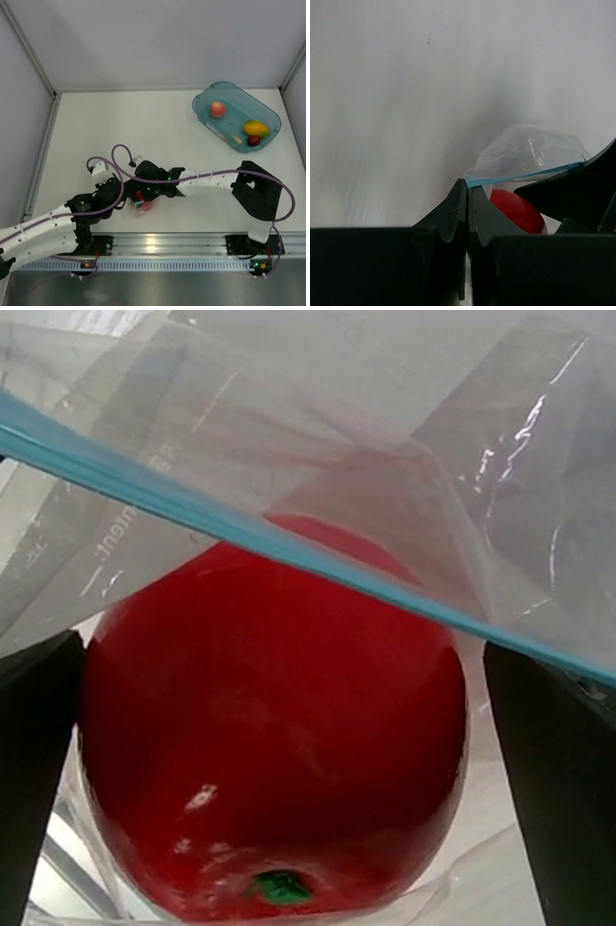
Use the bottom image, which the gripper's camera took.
### From the wrist camera view, how far is the tomato at (271, 739) from the fingertips? Roughly is fine.
4 cm from the fingertips.

